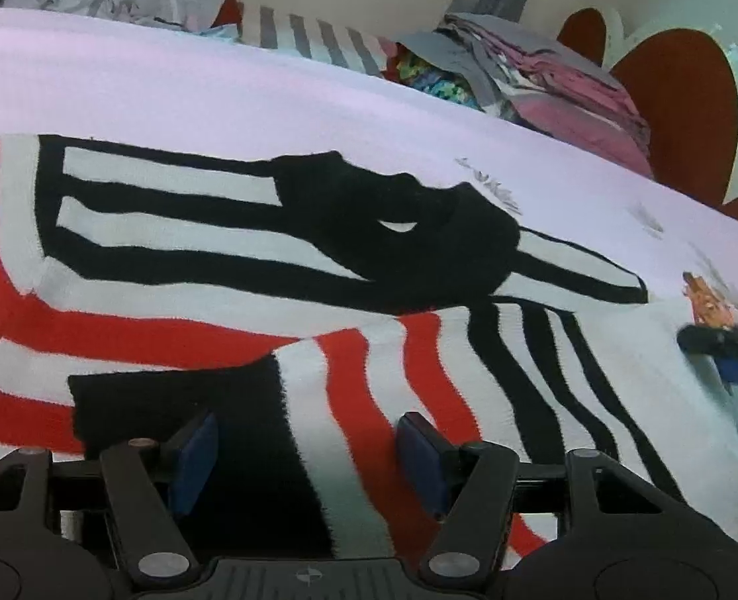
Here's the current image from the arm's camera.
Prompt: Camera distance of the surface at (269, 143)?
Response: Somewhere near 10.7 inches.

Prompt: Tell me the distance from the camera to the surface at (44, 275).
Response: Approximately 6.1 inches.

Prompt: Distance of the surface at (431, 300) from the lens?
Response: 9.0 inches.

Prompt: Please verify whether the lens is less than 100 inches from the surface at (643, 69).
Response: yes

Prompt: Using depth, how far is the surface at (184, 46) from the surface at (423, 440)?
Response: Just about 13.9 inches.

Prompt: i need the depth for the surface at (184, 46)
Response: About 13.2 inches.

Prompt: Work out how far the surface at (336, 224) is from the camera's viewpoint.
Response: Looks like 9.4 inches.

